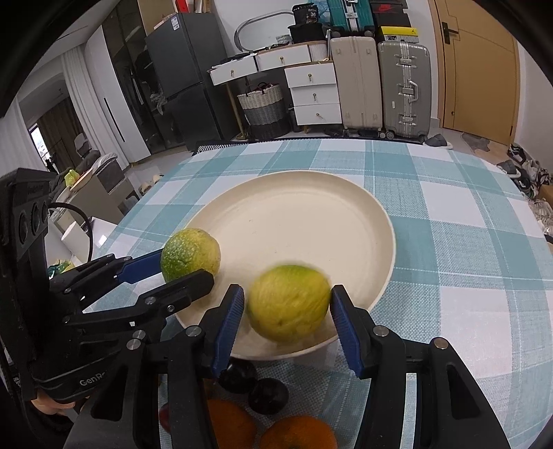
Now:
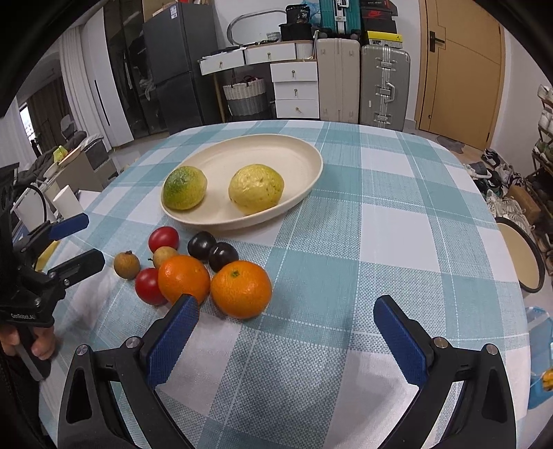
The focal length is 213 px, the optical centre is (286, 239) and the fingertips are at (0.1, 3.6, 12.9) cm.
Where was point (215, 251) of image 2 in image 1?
[257, 391]
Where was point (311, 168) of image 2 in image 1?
[375, 234]
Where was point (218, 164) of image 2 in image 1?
[236, 219]
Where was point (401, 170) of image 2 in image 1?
[470, 217]
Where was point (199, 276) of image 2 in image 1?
[240, 433]
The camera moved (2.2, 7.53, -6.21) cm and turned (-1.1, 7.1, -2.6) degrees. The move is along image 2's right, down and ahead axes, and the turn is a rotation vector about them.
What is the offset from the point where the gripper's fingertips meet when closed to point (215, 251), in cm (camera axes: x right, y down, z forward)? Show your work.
In image 1: (257, 391)
Lens distortion: too large to triangulate
Estimated depth ≈ 15.4 cm
Right of the camera ≈ -5.4 cm
Down from the camera ≈ 0.9 cm
From the fingertips = (right, down, depth) − fingertips = (-5.4, 0.9, 15.4) − (0.1, 3.6, 12.9) = (-5.5, -2.7, 2.5) cm
Between the fingers? no
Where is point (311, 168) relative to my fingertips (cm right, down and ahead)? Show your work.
In image 1: (375, 234)
Lens distortion: small
Without the rotation = (375, 234) rotated by (1.1, -7.1, 2.6) degrees = (346, 233)
Shift in y = 233 − 168 = 65 px
Pixels from centre = 233 − 239 = -6 px
Depth = (focal length × move down − pixels from centre × move ahead) / shift = (213 × 7.53 − (-6) × (-6.21)) / 65 = (1603.89 − 37.26) / 65 = 1566.63 / 65 = 24.1 cm
Right of the camera ≈ 2.9 cm
Down from the camera ≈ -8.4 cm
From the fingertips = (right, down, depth) − fingertips = (2.9, -8.4, 24.1) − (0.1, 3.6, 12.9) = (2.8, -12.0, 11.2) cm
Between the fingers? no
